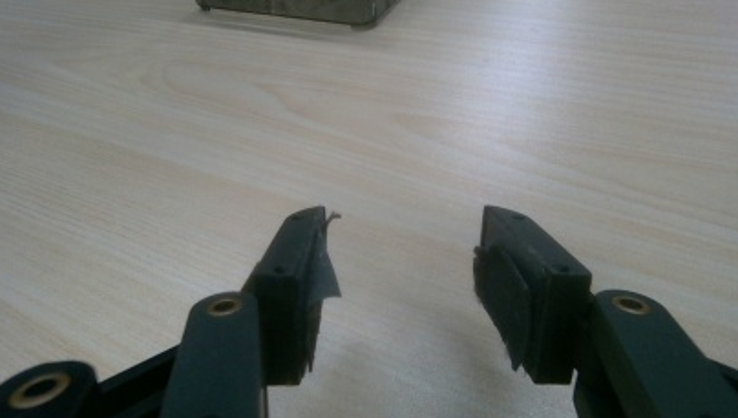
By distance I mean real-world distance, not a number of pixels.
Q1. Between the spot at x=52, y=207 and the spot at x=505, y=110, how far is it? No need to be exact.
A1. About 244 mm

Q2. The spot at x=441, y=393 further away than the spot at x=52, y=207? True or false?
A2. False

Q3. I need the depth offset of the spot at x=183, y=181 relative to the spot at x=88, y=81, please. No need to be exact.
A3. About -80 mm

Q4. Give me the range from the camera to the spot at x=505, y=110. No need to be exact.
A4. About 221 mm

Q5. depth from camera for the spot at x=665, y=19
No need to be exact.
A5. About 272 mm

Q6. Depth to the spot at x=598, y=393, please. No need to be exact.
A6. About 68 mm

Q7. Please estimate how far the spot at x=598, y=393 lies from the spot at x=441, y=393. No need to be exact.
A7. About 68 mm

